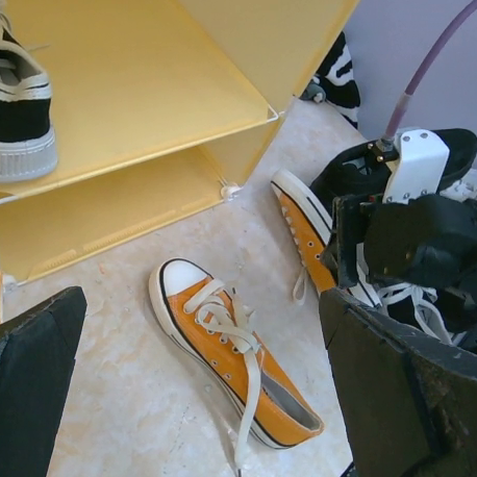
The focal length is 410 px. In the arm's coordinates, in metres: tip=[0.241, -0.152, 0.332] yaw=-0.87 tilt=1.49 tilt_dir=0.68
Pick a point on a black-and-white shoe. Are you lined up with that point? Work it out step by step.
Black-and-white shoe: pixel (5, 84)
Where the gripper would land if lowered vertically: (120, 445)
Gap right in the image ≈ -0.135 m
Gap up in the image ≈ 0.208 m
Image right, in the arm's axes = (cos(yaw), sin(yaw)) = (cos(-0.87), sin(-0.87)) = (0.645, -0.764)
Image up, in the arm's axes = (-sin(yaw), cos(yaw)) = (0.764, 0.645)
Move = gap right × image right + gap up × image up = -0.135 × (0.645, -0.764) + 0.208 × (0.764, 0.645) = (0.072, 0.237) m
Target = tip + move = (0.241, -0.152) + (0.072, 0.237) = (0.313, 0.085) m
Length of the move = √(0.072² + 0.237²) = 0.248 m
Lined up (within 0.02 m)? 0.248 ≥ 0.02, so no
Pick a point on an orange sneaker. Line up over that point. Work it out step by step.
Orange sneaker: pixel (200, 312)
Where the gripper would land if lowered vertically: (120, 445)
Gap right in the image ≈ 0.066 m
Gap up in the image ≈ 0.128 m
Image right, in the arm's axes = (cos(yaw), sin(yaw)) = (cos(-0.87), sin(-0.87)) = (0.645, -0.764)
Image up, in the arm's axes = (-sin(yaw), cos(yaw)) = (0.764, 0.645)
Move = gap right × image right + gap up × image up = 0.066 × (0.645, -0.764) + 0.128 × (0.764, 0.645) = (0.140, 0.032) m
Target = tip + move = (0.241, -0.152) + (0.140, 0.032) = (0.381, -0.120) m
Length of the move = √(0.140² + 0.032²) = 0.144 m
Lined up to begin with (within 0.02 m)? 0.144 ≥ 0.02, so no
